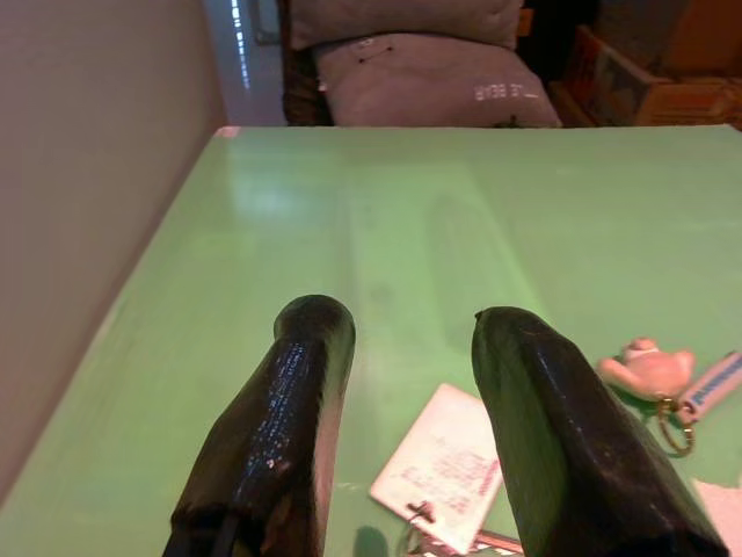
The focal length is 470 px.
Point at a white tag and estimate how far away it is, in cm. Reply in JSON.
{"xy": [446, 465], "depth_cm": 24.9}
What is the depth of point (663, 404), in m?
0.277
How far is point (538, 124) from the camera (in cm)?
87.9
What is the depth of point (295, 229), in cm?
41.9
